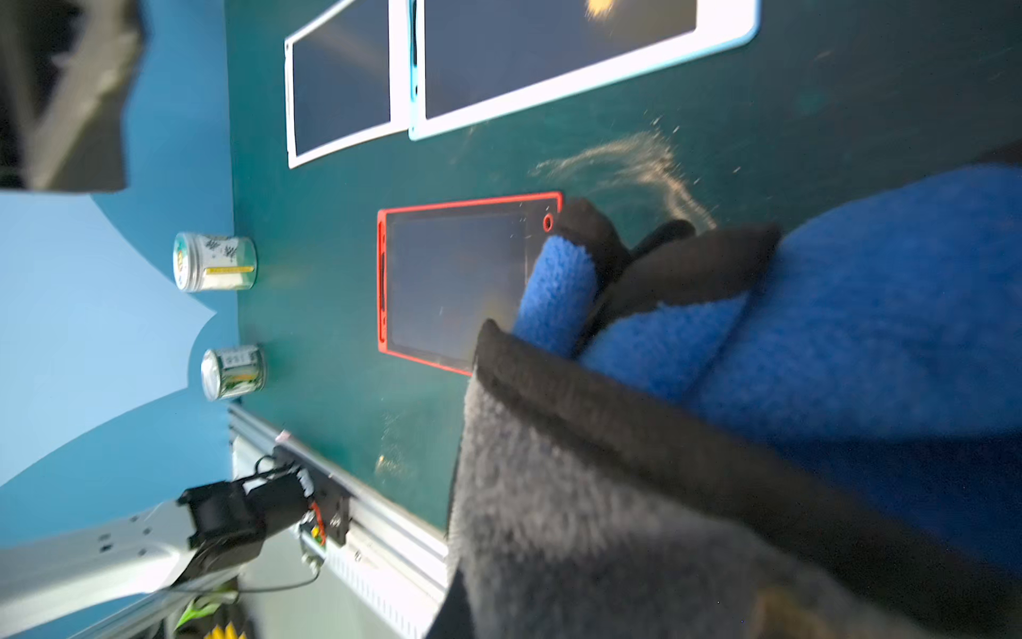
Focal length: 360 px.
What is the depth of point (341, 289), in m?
0.44
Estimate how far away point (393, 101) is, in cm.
36.2
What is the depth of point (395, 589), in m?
0.41
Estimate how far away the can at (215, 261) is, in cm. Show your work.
Physical size ≈ 7.6 cm
Endpoints: (215, 236), (215, 289)
Size in the image = 289 − 236 = 53 px
Distance = focal length × physical size / size in the image = 360 × 7.6 / 53 = 51.6 cm
